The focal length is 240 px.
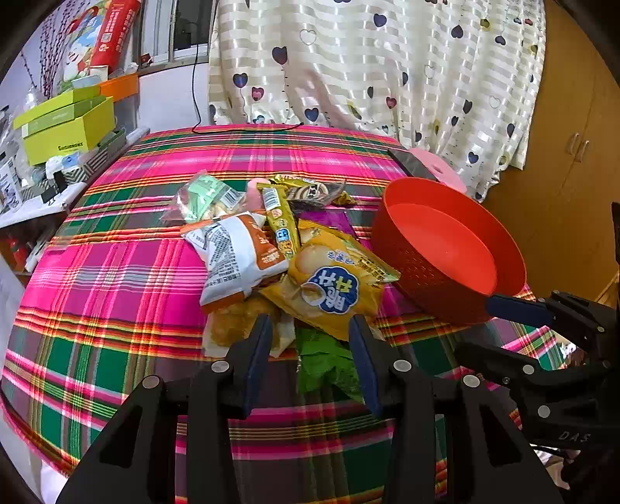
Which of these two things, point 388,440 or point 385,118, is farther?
point 385,118

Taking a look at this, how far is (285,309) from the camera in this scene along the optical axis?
0.570ft

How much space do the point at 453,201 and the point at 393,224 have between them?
189mm

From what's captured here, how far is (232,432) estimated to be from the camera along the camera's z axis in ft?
0.413

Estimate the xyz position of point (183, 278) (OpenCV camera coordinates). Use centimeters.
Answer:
(-12.0, 1.8, 20.7)

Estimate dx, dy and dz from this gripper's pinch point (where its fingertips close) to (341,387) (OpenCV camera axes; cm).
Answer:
(2.1, 4.4, 0.3)

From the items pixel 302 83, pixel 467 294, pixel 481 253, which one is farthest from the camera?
pixel 302 83

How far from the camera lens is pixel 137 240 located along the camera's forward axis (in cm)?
23.0

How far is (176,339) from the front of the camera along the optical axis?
0.544 feet

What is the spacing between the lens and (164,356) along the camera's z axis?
0.503 ft

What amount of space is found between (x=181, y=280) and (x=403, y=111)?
85.9cm

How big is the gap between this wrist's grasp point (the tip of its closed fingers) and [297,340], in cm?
4.3

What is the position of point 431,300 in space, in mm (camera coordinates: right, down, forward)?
(116, 38, 201)

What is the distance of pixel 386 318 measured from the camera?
0.207 metres

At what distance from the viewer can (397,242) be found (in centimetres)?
21.4

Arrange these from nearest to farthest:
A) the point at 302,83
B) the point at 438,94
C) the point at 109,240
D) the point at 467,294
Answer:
the point at 467,294, the point at 109,240, the point at 302,83, the point at 438,94

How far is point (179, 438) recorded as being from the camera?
0.113 meters

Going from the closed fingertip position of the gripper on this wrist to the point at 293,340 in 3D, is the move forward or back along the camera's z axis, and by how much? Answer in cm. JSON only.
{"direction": "forward", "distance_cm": 4.2}

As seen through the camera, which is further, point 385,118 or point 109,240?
point 385,118

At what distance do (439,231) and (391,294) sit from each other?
150mm

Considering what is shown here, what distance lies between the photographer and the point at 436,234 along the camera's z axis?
297 millimetres

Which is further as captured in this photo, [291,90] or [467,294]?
[291,90]

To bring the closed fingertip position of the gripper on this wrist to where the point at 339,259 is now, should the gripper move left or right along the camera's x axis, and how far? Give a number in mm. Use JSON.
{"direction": "right", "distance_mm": 24}

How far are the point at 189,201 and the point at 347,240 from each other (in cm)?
16.2

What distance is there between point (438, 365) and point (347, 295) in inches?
4.55

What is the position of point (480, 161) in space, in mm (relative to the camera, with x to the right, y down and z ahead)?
(686, -396, 707)

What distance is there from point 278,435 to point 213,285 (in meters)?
0.117
